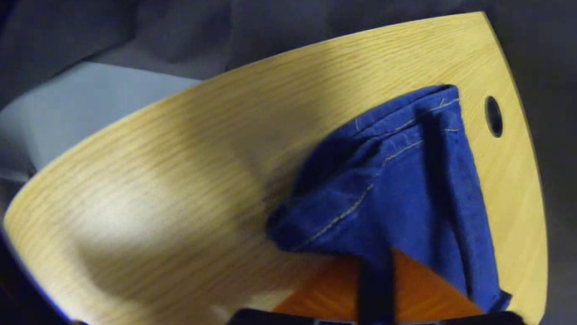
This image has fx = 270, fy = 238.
Prompt: What depth would a depth sensor at the camera report for the jeans at (x=400, y=170) in meters? Round it. Format: JSON
Response: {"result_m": 0.16}

Prompt: Distance, the jeans at (x=400, y=170) to pixel (x=188, y=68) in meters? Round it. Format: JSON
Response: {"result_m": 0.88}

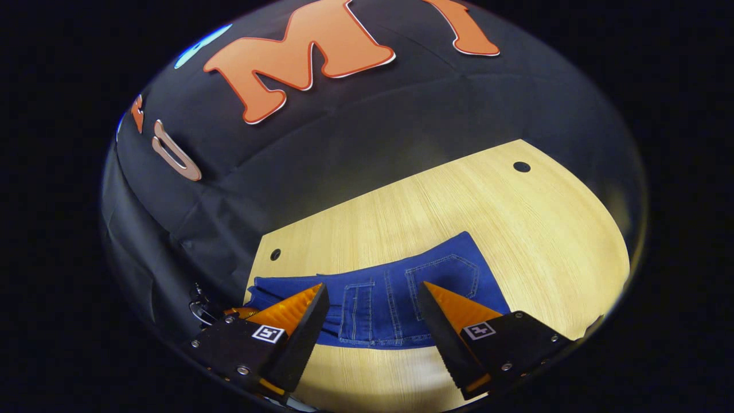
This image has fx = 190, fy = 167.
Prompt: What depth would a depth sensor at the camera report for the blue jeans at (x=395, y=286) in meters? Round it. Format: JSON
Response: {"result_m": 0.28}

Prompt: Distance, the blue jeans at (x=395, y=286) to pixel (x=382, y=312) in meters? Round it. Format: JSON
Response: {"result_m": 0.06}

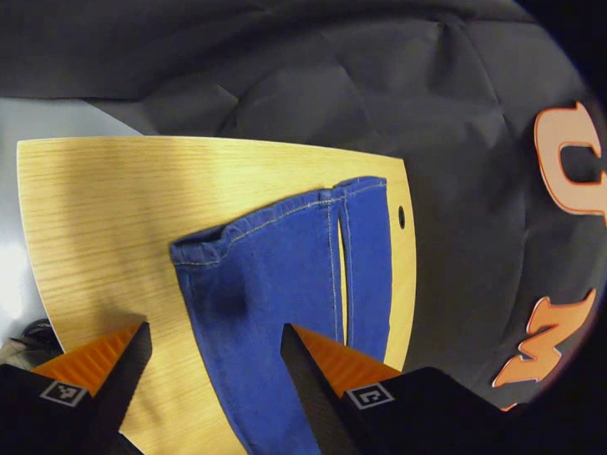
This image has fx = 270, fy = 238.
Prompt: What depth would a depth sensor at the camera report for pixel (x=410, y=98) in meters? Round it. Format: JSON
Response: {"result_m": 0.65}

Prompt: Distance, pixel (x=195, y=99) to pixel (x=410, y=98) in meters? Round it. Format: JSON
Response: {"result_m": 0.71}

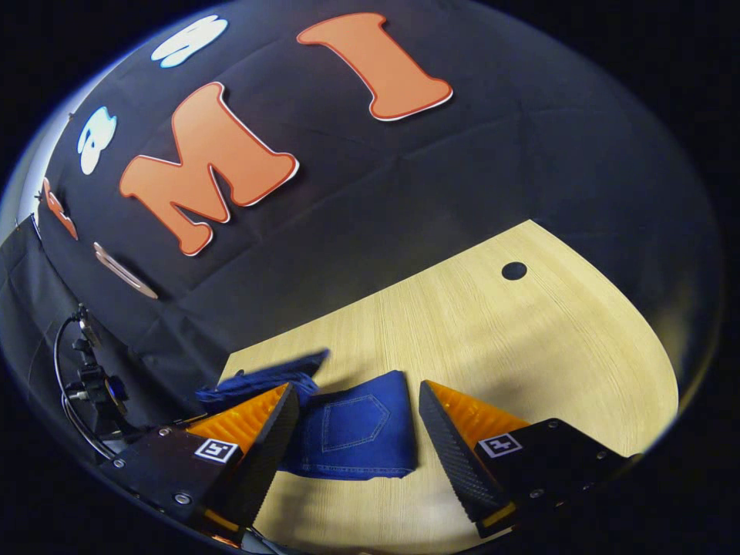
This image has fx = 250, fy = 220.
Prompt: What depth would a depth sensor at the camera report for pixel (x=258, y=316) in meters? Round it. Format: JSON
Response: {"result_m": 0.65}

Prompt: Distance, pixel (x=258, y=316) to the folded jeans at (x=353, y=432) in meters? Round it. Format: JSON
Response: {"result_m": 0.48}

